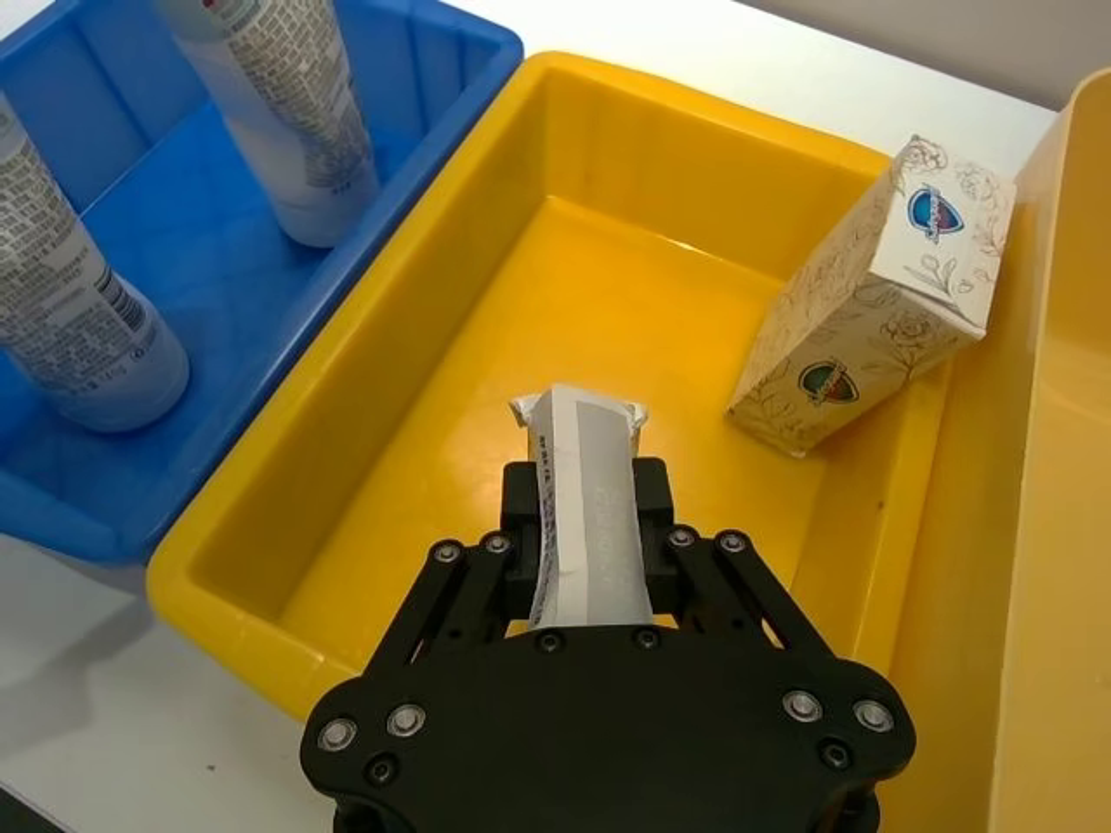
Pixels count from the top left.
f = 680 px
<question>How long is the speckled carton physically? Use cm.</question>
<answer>11.1</answer>
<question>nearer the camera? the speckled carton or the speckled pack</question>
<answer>speckled pack</answer>
